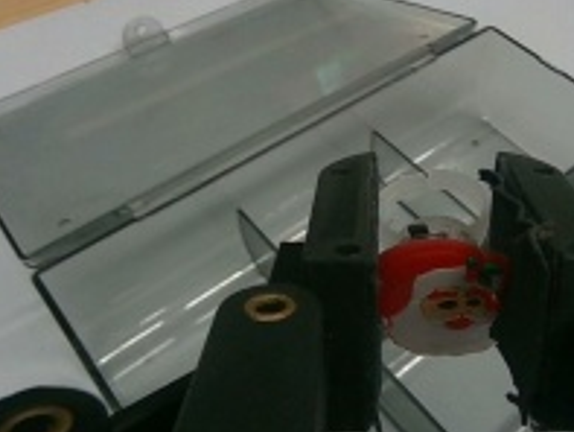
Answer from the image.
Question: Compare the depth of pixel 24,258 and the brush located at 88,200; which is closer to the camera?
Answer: There isn't a brush in this view.

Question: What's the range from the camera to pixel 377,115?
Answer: It's about 230 mm away.

